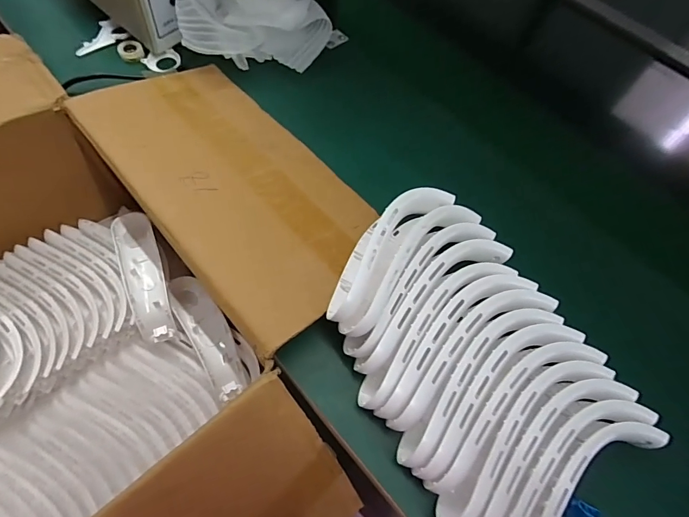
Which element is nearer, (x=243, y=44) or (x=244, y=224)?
(x=244, y=224)

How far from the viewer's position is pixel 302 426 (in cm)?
35.9

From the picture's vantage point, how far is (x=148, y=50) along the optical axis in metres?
0.550

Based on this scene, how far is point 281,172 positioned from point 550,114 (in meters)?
1.078

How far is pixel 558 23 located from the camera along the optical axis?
1.141 meters

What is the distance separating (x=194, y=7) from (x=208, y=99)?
10.6 centimetres

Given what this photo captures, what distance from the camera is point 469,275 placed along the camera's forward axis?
1.250ft

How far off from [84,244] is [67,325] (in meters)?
0.115

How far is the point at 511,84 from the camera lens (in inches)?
54.65

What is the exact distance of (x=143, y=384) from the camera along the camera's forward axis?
52.3 centimetres

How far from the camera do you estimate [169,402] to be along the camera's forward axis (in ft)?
1.708

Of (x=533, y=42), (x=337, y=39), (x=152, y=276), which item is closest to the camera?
(x=152, y=276)

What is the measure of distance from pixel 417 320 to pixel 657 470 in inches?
10.21

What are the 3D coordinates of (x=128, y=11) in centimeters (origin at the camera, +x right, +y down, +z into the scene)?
(-28.4, -32.5, 51.7)

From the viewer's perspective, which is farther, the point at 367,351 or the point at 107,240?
the point at 107,240

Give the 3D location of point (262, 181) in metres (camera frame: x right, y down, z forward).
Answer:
(-0.091, -0.086, 0.436)

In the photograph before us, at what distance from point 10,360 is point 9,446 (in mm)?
103

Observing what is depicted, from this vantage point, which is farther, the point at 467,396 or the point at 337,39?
the point at 337,39

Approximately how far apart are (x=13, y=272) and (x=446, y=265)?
569 millimetres

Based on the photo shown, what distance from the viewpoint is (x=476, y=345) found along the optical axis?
35.2 cm

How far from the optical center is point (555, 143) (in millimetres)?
1117

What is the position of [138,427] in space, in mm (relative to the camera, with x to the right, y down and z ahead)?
(-264, 218, 506)

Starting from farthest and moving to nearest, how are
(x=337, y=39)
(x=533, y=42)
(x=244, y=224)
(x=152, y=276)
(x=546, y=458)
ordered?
(x=533, y=42), (x=337, y=39), (x=152, y=276), (x=244, y=224), (x=546, y=458)
